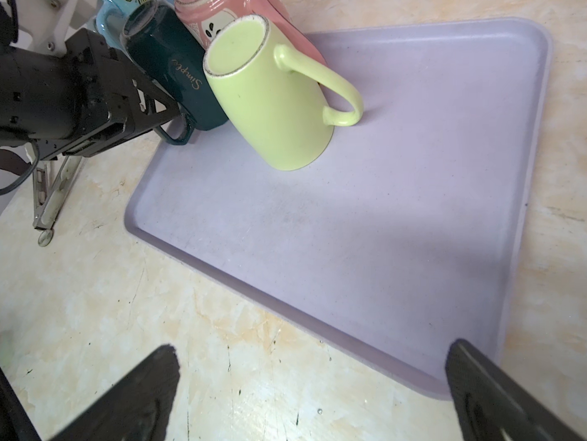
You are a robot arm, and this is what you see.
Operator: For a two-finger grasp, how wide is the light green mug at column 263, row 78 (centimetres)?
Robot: Close to 8.0 centimetres.
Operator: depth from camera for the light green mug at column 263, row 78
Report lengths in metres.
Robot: About 0.201 metres.
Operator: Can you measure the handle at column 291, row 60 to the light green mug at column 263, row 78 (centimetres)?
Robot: They're about 2.3 centimetres apart.
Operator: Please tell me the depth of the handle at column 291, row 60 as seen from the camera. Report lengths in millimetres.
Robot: Roughly 199 millimetres from the viewpoint.
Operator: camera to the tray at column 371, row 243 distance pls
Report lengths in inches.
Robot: Estimated at 8.6 inches.
